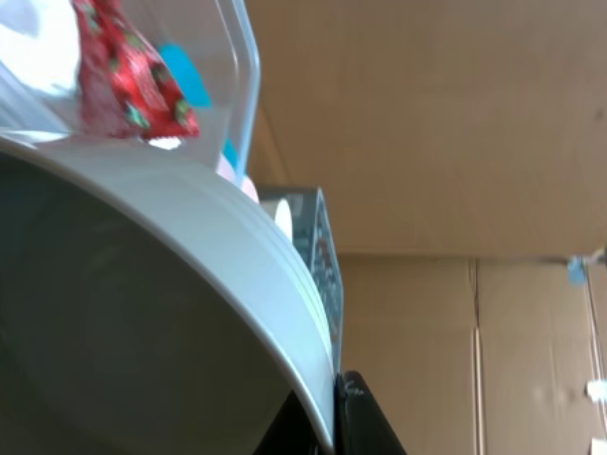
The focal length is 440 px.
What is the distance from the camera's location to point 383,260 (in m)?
1.277

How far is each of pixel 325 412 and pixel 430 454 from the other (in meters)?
1.208

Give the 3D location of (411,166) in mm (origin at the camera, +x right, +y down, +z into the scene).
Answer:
(205, -115, 829)

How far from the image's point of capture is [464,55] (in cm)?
57.8

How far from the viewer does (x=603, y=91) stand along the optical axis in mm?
598

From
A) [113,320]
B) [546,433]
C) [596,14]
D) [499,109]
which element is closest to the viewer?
[113,320]

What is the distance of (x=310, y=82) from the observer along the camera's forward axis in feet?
2.175

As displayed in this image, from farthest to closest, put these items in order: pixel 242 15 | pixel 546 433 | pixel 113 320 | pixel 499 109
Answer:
pixel 546 433 → pixel 499 109 → pixel 242 15 → pixel 113 320

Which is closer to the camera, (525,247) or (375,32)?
(375,32)

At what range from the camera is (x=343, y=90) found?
0.669 m

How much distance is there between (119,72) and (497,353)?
117.4cm

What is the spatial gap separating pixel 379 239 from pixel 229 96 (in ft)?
2.823

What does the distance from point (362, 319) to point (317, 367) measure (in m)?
1.191

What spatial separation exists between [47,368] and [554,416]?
1.253 metres

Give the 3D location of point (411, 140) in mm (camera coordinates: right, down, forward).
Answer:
(187, -149, 757)

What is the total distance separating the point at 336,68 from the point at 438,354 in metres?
0.844

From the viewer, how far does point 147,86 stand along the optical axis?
23.1 centimetres

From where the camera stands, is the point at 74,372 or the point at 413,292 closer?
the point at 74,372

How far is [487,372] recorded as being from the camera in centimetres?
113.1

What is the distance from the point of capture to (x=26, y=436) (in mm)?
128

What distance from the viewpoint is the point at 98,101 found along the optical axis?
22.6 cm

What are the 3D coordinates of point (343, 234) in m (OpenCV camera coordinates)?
(0.104, 0.020, 1.140)

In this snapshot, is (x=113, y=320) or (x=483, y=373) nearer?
(x=113, y=320)
